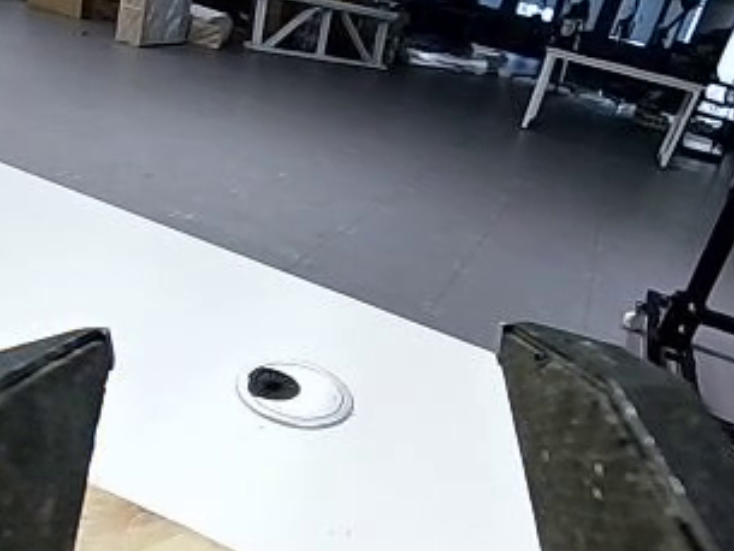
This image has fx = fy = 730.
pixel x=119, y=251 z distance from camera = 47 cm
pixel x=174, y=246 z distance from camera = 50 cm
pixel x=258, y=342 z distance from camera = 40 cm
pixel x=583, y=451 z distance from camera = 8 cm
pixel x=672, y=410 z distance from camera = 7 cm
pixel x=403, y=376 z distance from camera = 41 cm
